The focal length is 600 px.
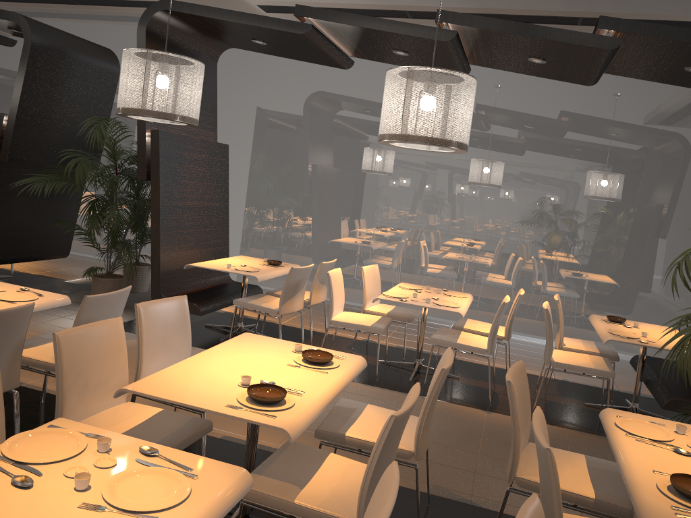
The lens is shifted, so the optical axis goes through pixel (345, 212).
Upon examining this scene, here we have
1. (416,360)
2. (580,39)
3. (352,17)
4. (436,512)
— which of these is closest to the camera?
(436,512)

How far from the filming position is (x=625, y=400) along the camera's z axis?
18.1ft

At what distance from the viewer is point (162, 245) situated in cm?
569

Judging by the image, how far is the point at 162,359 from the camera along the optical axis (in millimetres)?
3439

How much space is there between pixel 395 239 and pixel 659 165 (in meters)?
3.35

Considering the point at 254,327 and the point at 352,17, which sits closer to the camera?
the point at 352,17

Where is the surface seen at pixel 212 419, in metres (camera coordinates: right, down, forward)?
(-0.89, 1.39, 4.00)

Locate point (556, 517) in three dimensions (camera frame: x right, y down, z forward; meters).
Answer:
(0.70, 1.02, 1.98)

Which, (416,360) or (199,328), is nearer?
(416,360)

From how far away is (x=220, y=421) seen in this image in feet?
13.0

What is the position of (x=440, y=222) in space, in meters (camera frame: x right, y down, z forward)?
(1.26, 0.13, 7.88)

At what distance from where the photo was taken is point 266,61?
8.57 m

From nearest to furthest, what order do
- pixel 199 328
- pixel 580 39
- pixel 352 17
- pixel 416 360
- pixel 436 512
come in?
pixel 436 512, pixel 580 39, pixel 352 17, pixel 416 360, pixel 199 328

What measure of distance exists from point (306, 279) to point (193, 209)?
148 cm

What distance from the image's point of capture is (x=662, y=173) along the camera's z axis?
714 cm

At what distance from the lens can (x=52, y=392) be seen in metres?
4.10

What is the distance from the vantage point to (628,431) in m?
2.64

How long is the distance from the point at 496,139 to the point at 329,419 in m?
5.44

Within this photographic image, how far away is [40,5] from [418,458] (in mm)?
9598

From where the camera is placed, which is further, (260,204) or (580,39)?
(260,204)

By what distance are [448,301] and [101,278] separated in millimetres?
3713

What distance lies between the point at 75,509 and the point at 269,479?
0.92m

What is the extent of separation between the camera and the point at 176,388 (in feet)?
8.23
